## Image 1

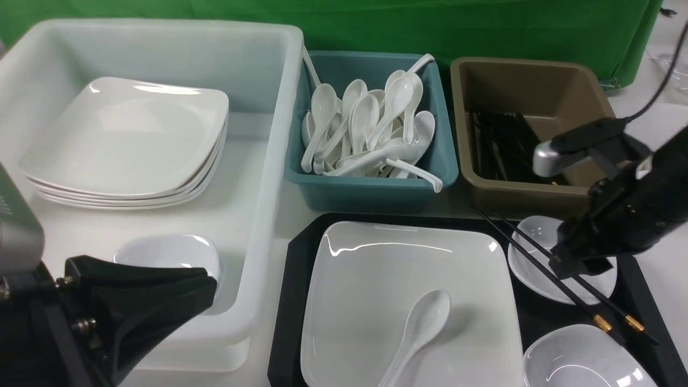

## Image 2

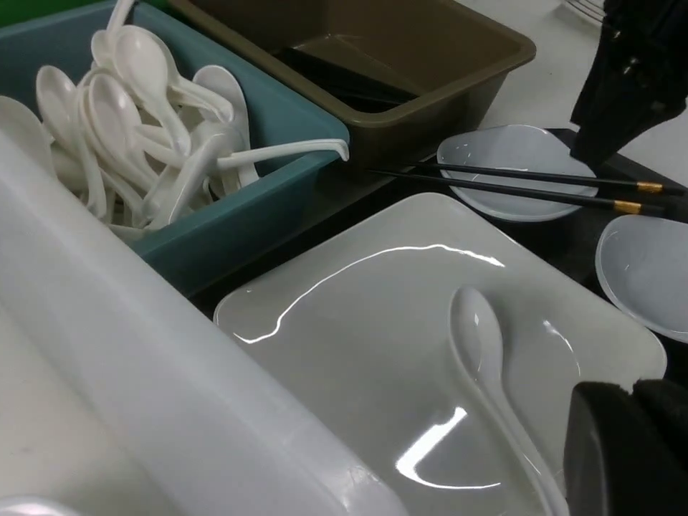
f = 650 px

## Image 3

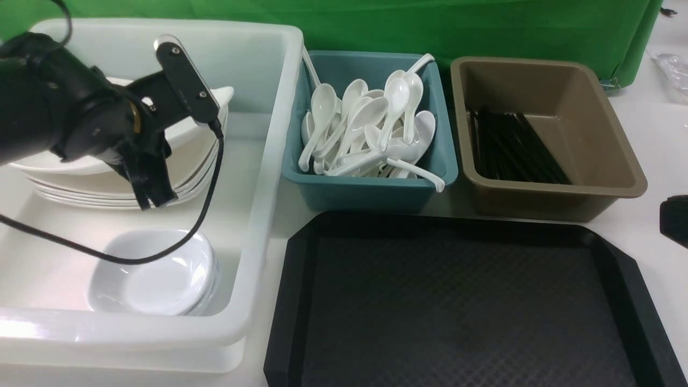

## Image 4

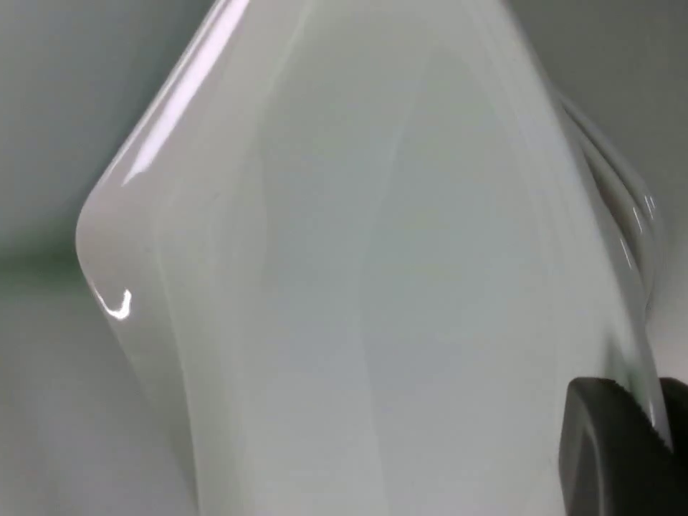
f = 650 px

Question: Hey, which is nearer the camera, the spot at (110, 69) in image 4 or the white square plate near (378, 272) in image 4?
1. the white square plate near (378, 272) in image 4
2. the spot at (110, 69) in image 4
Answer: 1.

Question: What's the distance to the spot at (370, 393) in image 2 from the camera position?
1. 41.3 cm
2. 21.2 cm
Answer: 1.

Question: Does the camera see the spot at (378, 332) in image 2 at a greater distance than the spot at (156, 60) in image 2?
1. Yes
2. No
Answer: 2.

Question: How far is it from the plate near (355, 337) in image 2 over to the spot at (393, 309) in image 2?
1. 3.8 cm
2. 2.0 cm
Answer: 1.

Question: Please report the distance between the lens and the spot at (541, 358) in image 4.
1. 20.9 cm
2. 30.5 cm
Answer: 1.

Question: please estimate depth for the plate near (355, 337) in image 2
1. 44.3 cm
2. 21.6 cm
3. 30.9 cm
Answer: 1.

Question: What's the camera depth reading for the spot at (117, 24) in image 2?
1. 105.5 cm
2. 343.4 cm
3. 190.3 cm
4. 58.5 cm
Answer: 4.

